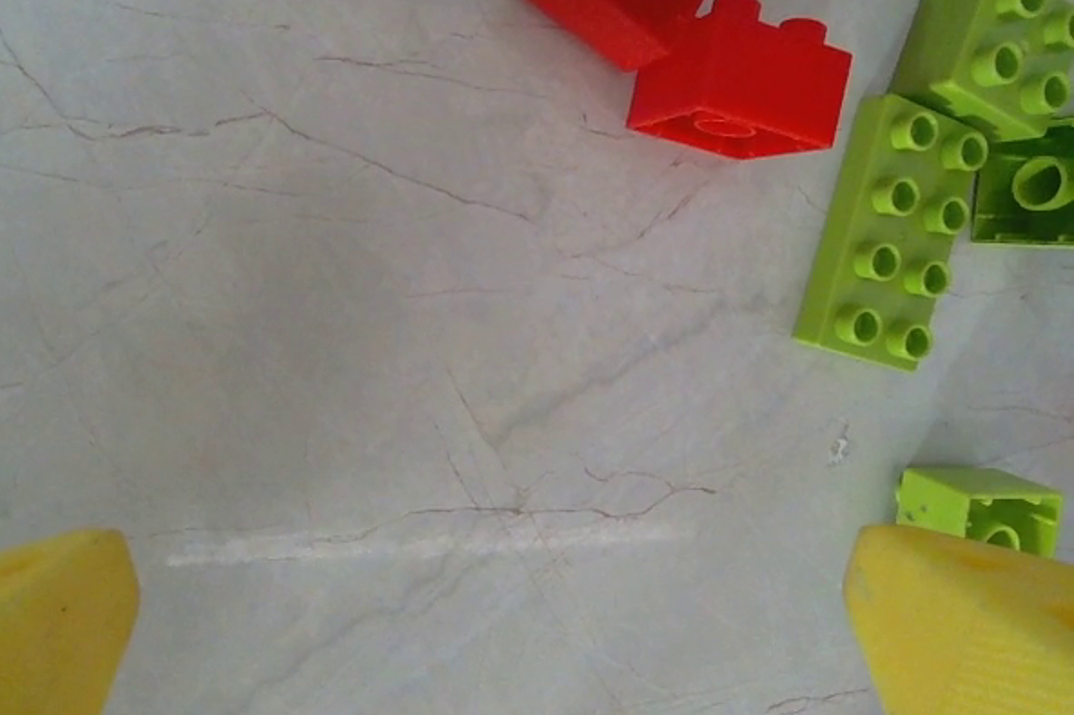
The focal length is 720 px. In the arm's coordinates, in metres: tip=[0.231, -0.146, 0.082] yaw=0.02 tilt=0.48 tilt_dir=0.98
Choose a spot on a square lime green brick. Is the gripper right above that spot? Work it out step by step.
Square lime green brick: pixel (989, 42)
Going straight down, the gripper lands at: (400, 438)
Offset right in the image ≈ 0.132 m
Offset up in the image ≈ 0.087 m
Image right, in the arm's axes = (cos(yaw), sin(yaw)) = (cos(0.02), sin(0.02)) = (1.000, 0.020)
Image up, in the arm's axes = (-sin(yaw), cos(yaw)) = (-0.020, 1.000)
Move = offset right × image right + offset up × image up = 0.132 × (1.000, 0.020) + 0.087 × (-0.020, 1.000) = (0.130, 0.090) m
New position = tip + move = (0.231, -0.146) + (0.130, 0.090) = (0.361, -0.056) m
Length of the move = √(0.130² + 0.090²) = 0.158 m
Lined up (within 0.02 m)? 0.158 ≥ 0.02, so no
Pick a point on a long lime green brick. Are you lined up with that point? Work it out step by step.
Long lime green brick: pixel (886, 231)
Going straight down, the gripper lands at: (400, 438)
Offset right in the image ≈ 0.117 m
Offset up in the image ≈ 0.045 m
Image right, in the arm's axes = (cos(yaw), sin(yaw)) = (cos(0.02), sin(0.02)) = (1.000, 0.020)
Image up, in the arm's axes = (-sin(yaw), cos(yaw)) = (-0.020, 1.000)
Move = offset right × image right + offset up × image up = 0.117 × (1.000, 0.020) + 0.045 × (-0.020, 1.000) = (0.116, 0.047) m
New position = tip + move = (0.231, -0.146) + (0.116, 0.047) = (0.347, -0.099) m
Length of the move = √(0.116² + 0.047²) = 0.125 m
Lined up (within 0.02 m)? 0.125 ≥ 0.02, so no
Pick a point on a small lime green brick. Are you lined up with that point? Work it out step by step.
Small lime green brick: pixel (980, 507)
Going straight down, the gripper lands at: (400, 438)
Offset right in the image ≈ 0.143 m
Offset up in the image ≈ -0.025 m
Image right, in the arm's axes = (cos(yaw), sin(yaw)) = (cos(0.02), sin(0.02)) = (1.000, 0.020)
Image up, in the arm's axes = (-sin(yaw), cos(yaw)) = (-0.020, 1.000)
Move = offset right × image right + offset up × image up = 0.143 × (1.000, 0.020) + (-0.025) × (-0.020, 1.000) = (0.143, -0.022) m
New position = tip + move = (0.231, -0.146) + (0.143, -0.022) = (0.374, -0.168) m
Length of the move = √(0.143² + (-0.022)²) = 0.145 m
Lined up (within 0.02 m)? 0.145 ≥ 0.02, so no
